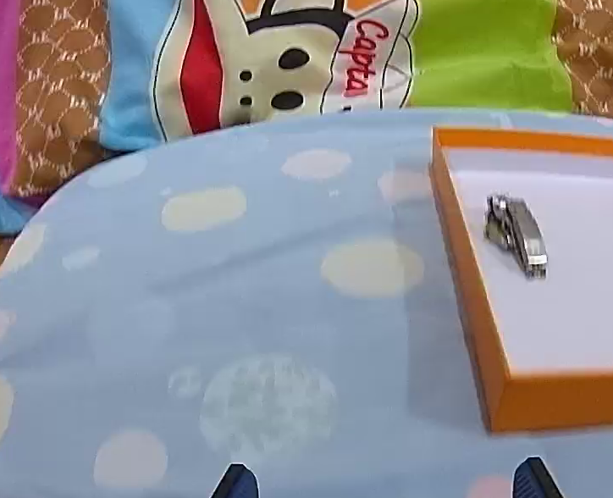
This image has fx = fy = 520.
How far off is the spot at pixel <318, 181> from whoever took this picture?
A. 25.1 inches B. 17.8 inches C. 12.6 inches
C
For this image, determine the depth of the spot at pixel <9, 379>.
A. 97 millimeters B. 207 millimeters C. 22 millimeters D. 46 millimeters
B
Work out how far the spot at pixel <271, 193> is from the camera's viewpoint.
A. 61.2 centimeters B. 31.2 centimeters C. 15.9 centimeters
B
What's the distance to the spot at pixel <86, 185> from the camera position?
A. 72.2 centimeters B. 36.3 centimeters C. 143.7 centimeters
B
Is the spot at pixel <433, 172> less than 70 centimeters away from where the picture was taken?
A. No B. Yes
B
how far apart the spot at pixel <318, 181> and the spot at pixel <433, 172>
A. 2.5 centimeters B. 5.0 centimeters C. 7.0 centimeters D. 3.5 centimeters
C
